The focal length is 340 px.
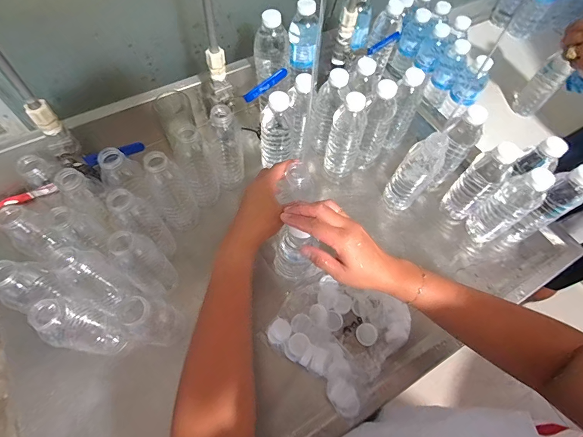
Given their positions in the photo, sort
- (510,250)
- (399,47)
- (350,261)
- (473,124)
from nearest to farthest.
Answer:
(350,261) → (473,124) → (510,250) → (399,47)

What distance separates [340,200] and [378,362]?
0.288 m

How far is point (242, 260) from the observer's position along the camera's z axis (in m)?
0.388

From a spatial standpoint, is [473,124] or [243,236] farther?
[473,124]

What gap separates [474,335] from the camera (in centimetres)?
39.7

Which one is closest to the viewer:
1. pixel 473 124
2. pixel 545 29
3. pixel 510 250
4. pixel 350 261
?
pixel 350 261

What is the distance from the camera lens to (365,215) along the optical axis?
62.7cm

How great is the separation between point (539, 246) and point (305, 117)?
480 millimetres

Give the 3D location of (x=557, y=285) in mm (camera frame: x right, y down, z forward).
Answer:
(766, 193, 968)

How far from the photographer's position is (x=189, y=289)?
1.849 feet

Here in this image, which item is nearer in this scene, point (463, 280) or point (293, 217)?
point (293, 217)

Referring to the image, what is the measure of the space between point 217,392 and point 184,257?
296 millimetres

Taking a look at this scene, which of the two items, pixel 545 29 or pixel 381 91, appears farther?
pixel 545 29

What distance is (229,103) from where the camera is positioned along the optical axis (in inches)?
22.02

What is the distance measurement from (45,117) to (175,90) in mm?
218

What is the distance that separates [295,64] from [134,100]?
0.298 metres

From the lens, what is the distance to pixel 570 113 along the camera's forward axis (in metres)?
0.892

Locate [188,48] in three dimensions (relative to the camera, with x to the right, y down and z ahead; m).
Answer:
(-0.202, -0.334, 0.661)

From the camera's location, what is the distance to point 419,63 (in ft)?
2.408

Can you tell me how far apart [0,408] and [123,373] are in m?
0.226

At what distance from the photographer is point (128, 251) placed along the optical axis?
40.4 cm

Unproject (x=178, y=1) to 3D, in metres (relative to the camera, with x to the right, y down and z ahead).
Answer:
(-0.204, -0.394, 0.609)

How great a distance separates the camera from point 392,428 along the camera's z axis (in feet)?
1.146
